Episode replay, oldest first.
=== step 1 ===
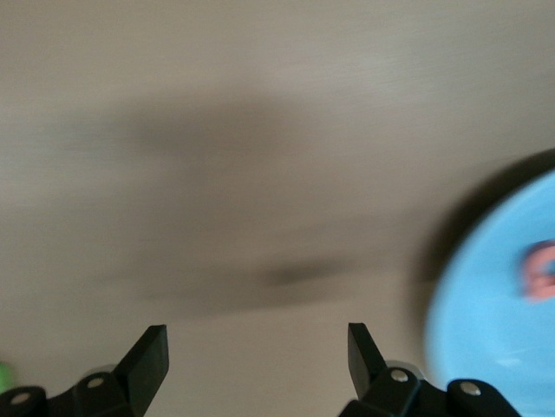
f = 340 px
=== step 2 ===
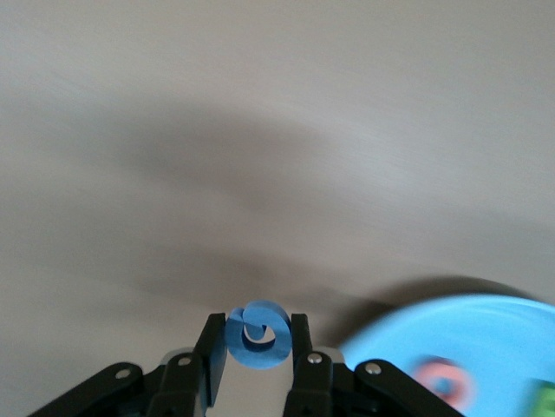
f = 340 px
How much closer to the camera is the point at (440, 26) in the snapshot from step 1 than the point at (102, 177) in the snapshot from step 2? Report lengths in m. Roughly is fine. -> 0.03
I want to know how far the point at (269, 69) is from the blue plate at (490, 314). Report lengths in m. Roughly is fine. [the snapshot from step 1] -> 0.20
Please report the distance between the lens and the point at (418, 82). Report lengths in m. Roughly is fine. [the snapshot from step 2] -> 0.18
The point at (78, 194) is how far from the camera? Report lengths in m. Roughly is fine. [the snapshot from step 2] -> 0.20
